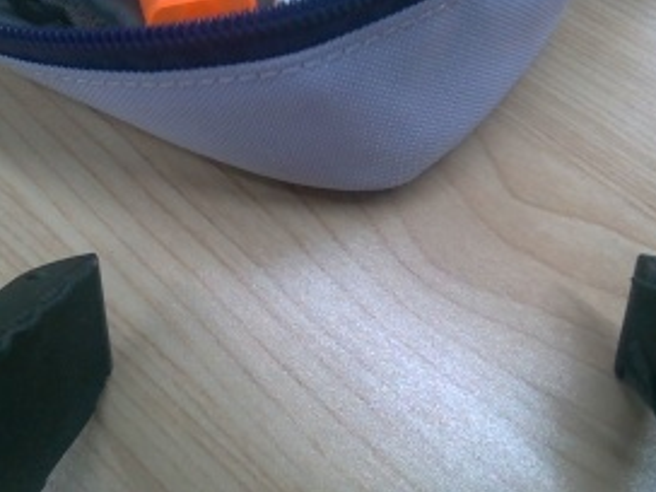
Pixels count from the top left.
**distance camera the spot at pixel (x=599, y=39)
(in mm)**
135 mm

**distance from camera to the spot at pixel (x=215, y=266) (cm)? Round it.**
11 cm

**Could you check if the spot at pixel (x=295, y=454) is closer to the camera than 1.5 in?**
no

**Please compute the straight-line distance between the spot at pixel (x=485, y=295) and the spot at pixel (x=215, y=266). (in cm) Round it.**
5 cm

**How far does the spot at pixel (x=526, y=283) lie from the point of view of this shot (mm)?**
104 mm

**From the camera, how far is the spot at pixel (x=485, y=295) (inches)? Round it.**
4 in

